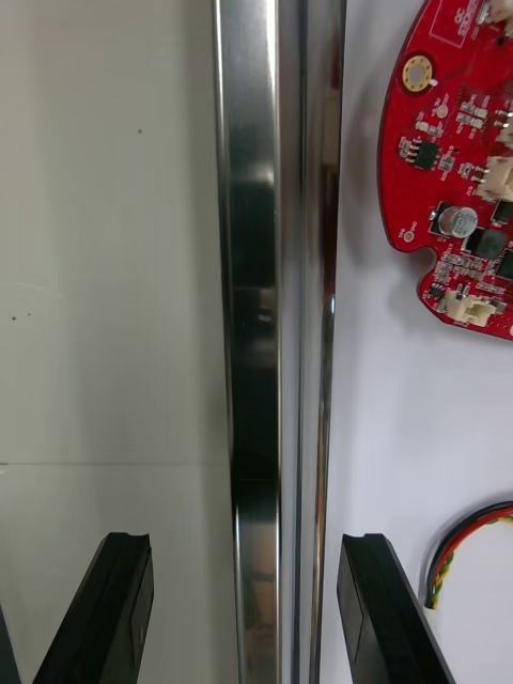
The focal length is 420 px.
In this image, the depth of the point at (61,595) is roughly 5.7 in.
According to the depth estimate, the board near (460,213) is 3.4 in from the camera.
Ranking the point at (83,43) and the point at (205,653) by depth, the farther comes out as the point at (205,653).
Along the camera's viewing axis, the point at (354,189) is 4.0 in out.
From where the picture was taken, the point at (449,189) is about 3.5 in away.
